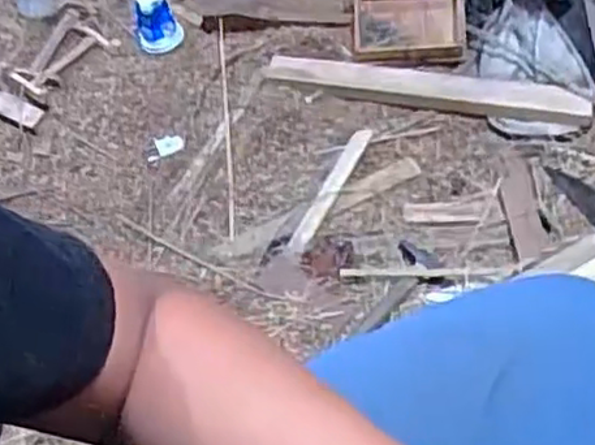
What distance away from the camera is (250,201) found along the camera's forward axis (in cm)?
113.3

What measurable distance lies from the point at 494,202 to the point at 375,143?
18.5cm

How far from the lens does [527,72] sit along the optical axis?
117.4 centimetres

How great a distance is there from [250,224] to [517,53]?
1.465 ft

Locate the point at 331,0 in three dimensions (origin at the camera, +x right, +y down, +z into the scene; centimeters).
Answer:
(5.1, -33.5, 126.2)

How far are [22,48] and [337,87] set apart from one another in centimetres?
49.1

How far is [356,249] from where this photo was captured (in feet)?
3.588

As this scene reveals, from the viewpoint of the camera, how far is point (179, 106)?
121.6 cm

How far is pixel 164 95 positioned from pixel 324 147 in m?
0.251

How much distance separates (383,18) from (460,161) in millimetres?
251

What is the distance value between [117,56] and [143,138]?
156mm

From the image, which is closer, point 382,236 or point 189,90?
point 382,236

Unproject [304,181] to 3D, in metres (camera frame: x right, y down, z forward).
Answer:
(0.009, -0.057, 1.156)

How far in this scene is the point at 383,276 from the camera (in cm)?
106.5

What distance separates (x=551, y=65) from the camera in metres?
1.170

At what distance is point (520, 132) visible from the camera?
115.8 centimetres

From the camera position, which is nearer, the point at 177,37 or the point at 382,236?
the point at 382,236

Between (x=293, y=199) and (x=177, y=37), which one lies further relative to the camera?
(x=177, y=37)

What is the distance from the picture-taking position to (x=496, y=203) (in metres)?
1.114

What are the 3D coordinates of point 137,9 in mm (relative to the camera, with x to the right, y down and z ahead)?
(-235, -312, 1223)

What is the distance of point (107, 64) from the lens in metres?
1.252
